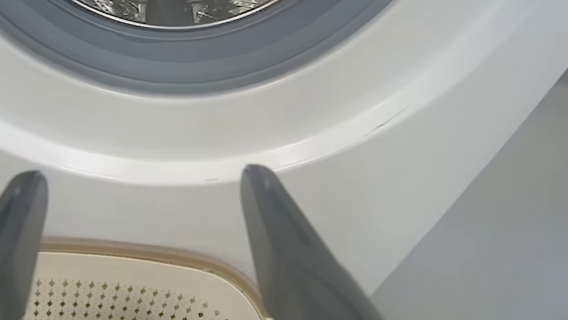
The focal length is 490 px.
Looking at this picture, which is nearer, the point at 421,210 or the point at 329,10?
the point at 329,10

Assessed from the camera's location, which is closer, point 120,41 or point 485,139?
point 120,41

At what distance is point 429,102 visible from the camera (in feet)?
1.242

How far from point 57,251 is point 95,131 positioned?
12.4 cm

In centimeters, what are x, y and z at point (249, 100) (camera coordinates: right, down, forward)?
(-2.5, -4.3, 36.7)

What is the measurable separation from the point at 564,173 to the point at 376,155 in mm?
824

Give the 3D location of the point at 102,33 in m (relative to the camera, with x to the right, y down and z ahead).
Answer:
(-0.123, -0.085, 0.320)

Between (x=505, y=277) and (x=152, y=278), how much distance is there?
1.806 feet

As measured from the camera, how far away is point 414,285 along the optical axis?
0.728 meters

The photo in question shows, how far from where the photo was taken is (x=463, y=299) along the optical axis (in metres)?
0.744

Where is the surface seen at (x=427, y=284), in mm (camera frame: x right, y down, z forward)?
(179, 159, 737)

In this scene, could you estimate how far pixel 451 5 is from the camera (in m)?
0.342

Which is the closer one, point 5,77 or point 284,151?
point 5,77

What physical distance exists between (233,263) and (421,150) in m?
0.194

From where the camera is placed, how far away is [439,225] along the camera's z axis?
2.743 ft

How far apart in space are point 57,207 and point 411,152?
28.2 cm

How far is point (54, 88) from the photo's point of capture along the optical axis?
1.056 feet

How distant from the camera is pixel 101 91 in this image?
0.333m

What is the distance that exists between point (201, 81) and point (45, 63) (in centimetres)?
10.9

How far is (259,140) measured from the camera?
1.288 feet

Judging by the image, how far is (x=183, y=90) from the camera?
0.350 m
